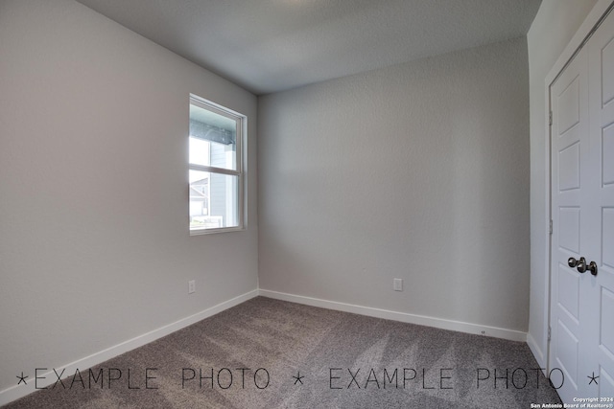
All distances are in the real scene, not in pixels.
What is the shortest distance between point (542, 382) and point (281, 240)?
2602 millimetres

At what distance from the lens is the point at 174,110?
2.61m

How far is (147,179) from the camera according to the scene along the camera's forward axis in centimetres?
239

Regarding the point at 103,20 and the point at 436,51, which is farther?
the point at 436,51

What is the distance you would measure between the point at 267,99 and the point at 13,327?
3.09 meters

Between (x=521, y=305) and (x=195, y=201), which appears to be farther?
(x=195, y=201)

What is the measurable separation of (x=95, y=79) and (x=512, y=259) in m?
3.59

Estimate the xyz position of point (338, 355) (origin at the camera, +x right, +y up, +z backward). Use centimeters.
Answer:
(24, -117, -218)

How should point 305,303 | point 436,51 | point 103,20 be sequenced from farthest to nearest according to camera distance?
point 305,303 > point 436,51 > point 103,20

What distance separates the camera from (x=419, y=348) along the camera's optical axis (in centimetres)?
227

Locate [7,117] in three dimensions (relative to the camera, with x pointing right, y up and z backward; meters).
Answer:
(-1.76, 0.51, -1.65)

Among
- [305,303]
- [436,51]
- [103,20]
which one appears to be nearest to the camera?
[103,20]

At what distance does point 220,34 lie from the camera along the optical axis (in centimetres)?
231

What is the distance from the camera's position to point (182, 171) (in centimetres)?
269

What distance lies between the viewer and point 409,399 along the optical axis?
5.49ft

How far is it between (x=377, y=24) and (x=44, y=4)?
2271mm

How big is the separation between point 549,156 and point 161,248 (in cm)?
305

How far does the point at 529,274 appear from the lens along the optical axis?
233 cm

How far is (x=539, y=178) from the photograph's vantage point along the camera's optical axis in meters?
2.06

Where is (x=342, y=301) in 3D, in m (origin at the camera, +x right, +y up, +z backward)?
(0.40, -1.08, -3.15)

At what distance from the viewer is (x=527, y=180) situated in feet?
7.61

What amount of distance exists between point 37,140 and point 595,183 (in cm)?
308

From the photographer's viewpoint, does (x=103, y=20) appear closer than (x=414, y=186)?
Yes
